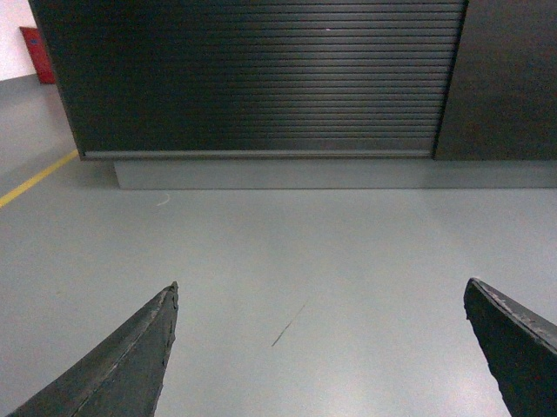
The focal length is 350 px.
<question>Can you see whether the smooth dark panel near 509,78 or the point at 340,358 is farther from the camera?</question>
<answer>smooth dark panel near 509,78</answer>
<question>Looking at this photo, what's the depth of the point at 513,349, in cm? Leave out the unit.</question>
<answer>8</answer>
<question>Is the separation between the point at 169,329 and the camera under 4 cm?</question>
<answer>No.</answer>
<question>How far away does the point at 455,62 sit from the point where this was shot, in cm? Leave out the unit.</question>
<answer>112</answer>
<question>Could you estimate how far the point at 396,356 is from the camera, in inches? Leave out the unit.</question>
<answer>30</answer>
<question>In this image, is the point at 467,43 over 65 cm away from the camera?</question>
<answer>Yes.</answer>
